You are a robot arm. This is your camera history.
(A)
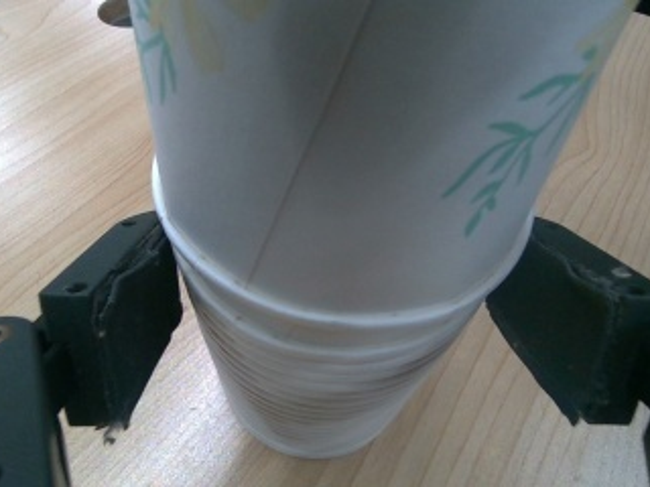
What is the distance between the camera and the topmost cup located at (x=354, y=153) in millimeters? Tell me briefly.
Approximately 48 mm.
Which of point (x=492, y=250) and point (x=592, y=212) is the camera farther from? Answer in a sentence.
That's point (x=592, y=212).
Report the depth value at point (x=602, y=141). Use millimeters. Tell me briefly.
Estimated at 267 mm.
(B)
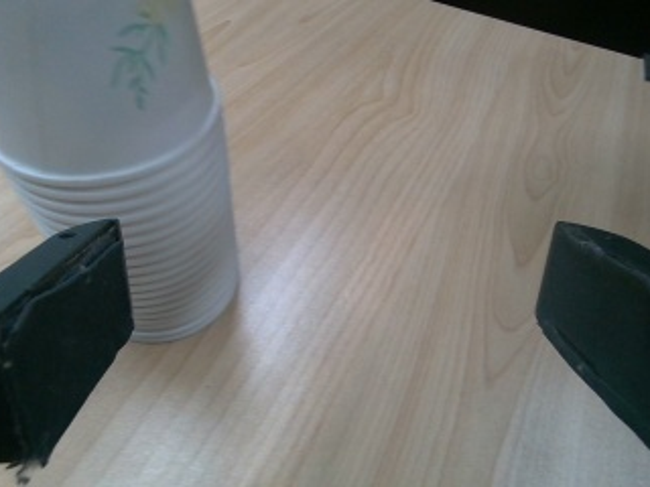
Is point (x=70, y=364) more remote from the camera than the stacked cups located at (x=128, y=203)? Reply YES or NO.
NO
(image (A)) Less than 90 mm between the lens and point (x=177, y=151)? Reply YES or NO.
YES
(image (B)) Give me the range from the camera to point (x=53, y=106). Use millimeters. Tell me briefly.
Close to 103 mm.
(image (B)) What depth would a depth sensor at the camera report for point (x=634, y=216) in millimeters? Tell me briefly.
Roughly 272 mm.
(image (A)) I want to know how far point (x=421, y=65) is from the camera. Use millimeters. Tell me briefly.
Approximately 41 mm.
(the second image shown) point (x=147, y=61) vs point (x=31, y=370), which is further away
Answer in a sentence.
That's point (x=147, y=61).
